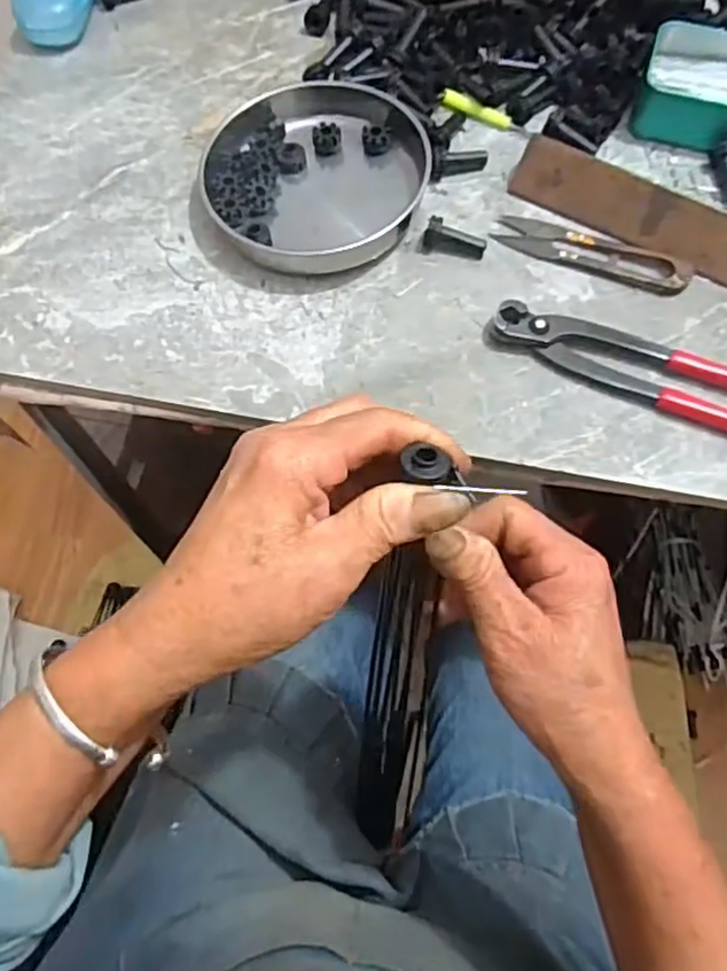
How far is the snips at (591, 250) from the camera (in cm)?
44.1
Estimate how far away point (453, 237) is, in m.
0.439
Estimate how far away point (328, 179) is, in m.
0.450
